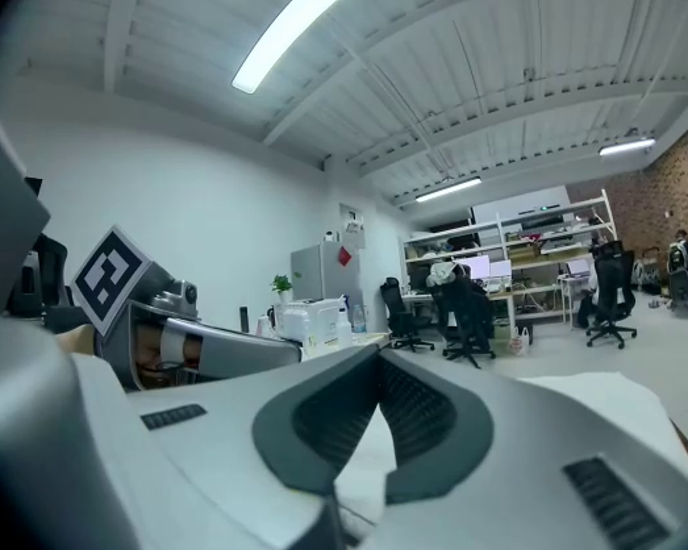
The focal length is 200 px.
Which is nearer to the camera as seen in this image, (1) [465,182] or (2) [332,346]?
(2) [332,346]

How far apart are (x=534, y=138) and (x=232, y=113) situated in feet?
13.28

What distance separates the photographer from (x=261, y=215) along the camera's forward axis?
193.0cm

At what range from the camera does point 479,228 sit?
2.99 metres

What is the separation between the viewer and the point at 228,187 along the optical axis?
169.1 centimetres

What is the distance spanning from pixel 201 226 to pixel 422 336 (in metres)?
3.41

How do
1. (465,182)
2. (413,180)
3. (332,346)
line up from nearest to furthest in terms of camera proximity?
(332,346)
(465,182)
(413,180)

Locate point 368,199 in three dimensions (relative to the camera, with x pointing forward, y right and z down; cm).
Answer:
(299.4, 38.1, -120.8)

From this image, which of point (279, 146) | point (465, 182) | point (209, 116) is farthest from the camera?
point (465, 182)

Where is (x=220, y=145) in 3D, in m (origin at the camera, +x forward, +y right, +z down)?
(1.600, -1.279, -1.227)

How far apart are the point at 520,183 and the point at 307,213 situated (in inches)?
154.47

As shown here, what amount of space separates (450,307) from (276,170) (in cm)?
247.6

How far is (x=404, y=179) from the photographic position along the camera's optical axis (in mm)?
3327

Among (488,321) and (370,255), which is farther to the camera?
(370,255)

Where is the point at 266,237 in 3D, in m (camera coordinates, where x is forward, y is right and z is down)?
(1.962, -0.795, -0.366)

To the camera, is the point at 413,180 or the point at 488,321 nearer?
the point at 488,321

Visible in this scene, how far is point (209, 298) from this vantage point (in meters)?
1.55

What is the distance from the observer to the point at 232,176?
171.3cm

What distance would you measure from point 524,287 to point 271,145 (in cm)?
419.7

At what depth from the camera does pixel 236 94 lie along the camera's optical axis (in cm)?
134.6

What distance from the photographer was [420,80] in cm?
124.5

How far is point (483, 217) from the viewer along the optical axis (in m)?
4.83

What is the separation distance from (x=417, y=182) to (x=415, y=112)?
6.147 feet
